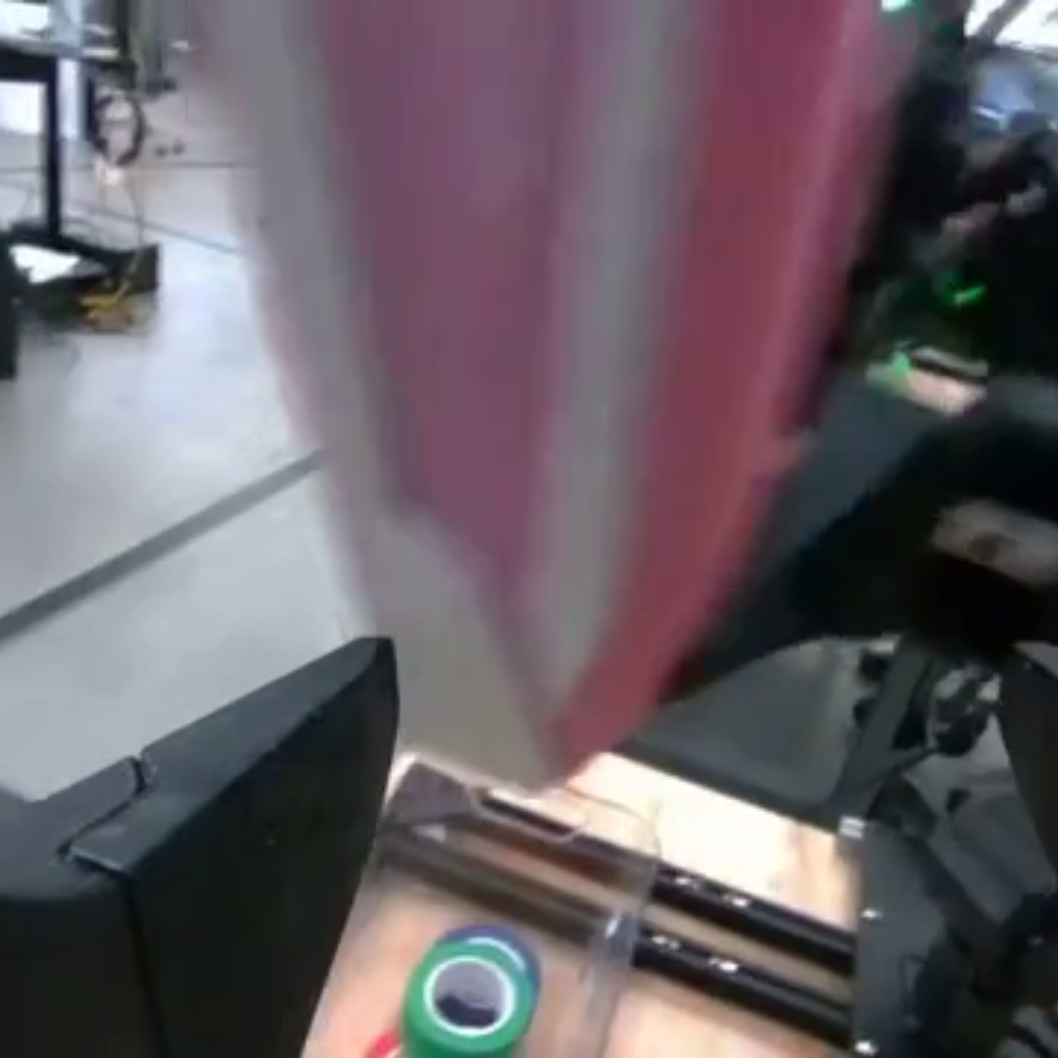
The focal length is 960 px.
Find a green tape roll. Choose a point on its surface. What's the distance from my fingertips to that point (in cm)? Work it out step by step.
Where the fingertips would meet: at (705, 702), depth ≈ 11.0 cm
Green tape roll: at (465, 994), depth ≈ 47.8 cm
Forward = object depth - fingertip depth = 47.8 - 11.0 = 36.8 cm
Right of the fingertips ≈ -8.7 cm
Down from the fingertips ≈ 21.2 cm
Straight-line distance = √(forward² + right² + down²) = √(36.8² + (-8.7)² + 21.2²) = 43.4 cm
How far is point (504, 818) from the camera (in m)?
0.647
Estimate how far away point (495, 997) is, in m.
0.480
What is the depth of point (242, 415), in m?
3.221
